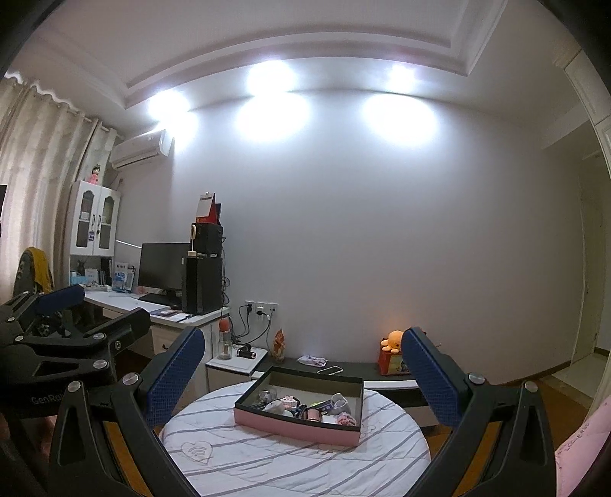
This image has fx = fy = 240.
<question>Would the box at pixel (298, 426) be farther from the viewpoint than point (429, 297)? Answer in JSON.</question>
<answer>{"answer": false}</answer>
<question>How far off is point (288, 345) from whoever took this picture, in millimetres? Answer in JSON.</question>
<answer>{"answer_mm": 1585}</answer>
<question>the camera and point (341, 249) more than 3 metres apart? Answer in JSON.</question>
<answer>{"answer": false}</answer>
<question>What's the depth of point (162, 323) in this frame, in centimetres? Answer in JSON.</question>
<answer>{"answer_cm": 113.5}</answer>
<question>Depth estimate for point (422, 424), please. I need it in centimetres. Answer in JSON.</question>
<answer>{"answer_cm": 105.1}</answer>
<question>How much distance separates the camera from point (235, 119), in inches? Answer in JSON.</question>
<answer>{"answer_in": 67.2}</answer>
